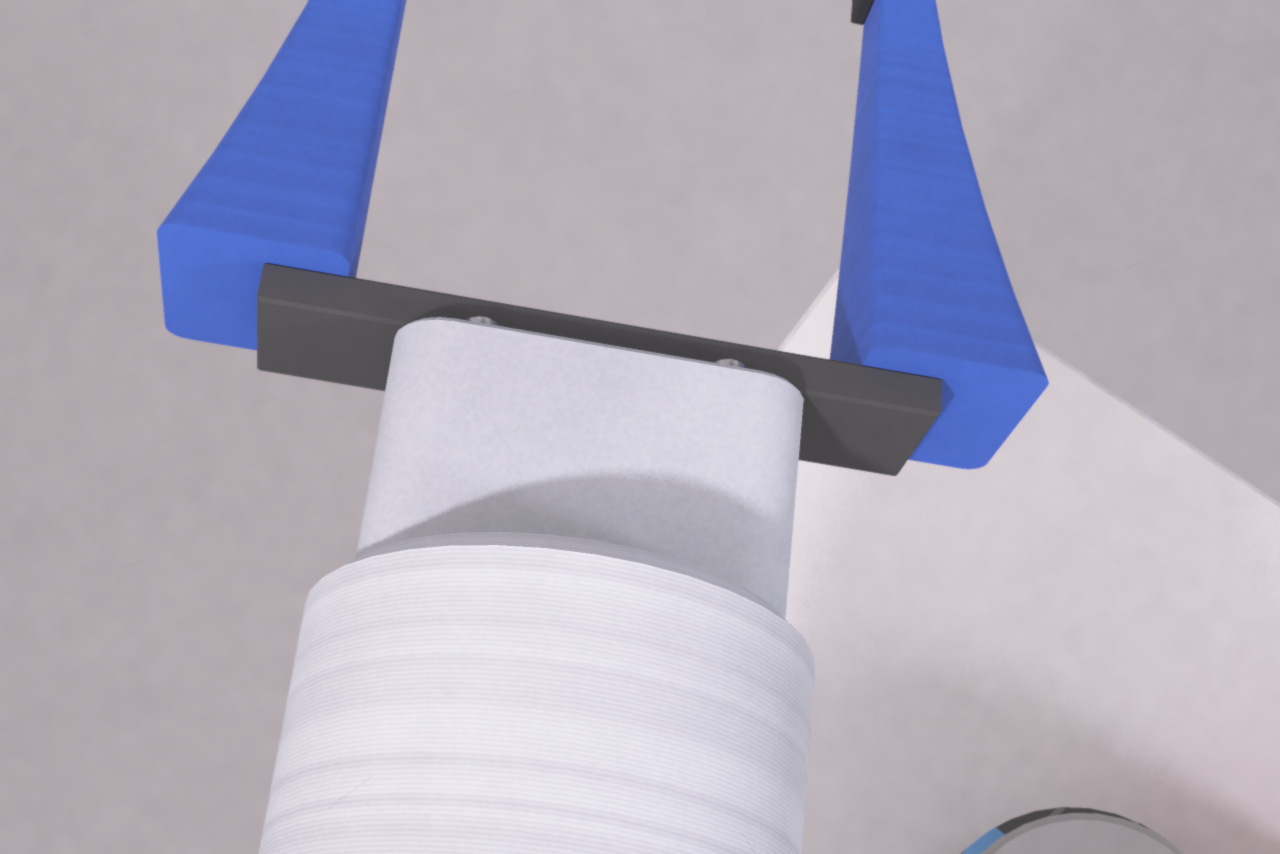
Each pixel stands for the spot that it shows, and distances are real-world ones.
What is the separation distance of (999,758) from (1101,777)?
0.104 ft

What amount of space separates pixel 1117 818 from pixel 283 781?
13.79 inches

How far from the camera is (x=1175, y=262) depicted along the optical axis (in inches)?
63.35

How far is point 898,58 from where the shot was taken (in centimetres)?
32.1

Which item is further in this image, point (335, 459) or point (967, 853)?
point (335, 459)

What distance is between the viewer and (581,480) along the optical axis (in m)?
0.275

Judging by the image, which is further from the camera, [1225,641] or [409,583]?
[1225,641]

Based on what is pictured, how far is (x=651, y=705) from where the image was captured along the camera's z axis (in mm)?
246

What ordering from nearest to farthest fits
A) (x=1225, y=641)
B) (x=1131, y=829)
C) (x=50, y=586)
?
(x=1131, y=829), (x=1225, y=641), (x=50, y=586)

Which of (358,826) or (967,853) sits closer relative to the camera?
(358,826)

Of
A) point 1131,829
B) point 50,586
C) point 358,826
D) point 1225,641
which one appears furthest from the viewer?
point 50,586

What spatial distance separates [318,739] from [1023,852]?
34.1 centimetres

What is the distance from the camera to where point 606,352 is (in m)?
0.283

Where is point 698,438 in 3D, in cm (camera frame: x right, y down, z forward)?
(0.8, 0.2, 28.0)

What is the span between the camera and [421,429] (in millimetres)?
274

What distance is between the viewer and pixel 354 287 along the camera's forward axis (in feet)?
0.939

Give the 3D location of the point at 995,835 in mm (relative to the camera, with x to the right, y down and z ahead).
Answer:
(96, 110, 575)

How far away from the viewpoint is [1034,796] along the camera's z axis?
2.159ft

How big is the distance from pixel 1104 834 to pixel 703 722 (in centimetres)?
33.6

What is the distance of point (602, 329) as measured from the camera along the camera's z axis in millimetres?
290

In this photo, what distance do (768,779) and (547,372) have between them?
0.062 metres

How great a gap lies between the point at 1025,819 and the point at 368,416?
1.079m

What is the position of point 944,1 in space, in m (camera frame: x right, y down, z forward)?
(0.240, -0.335, 1.676)
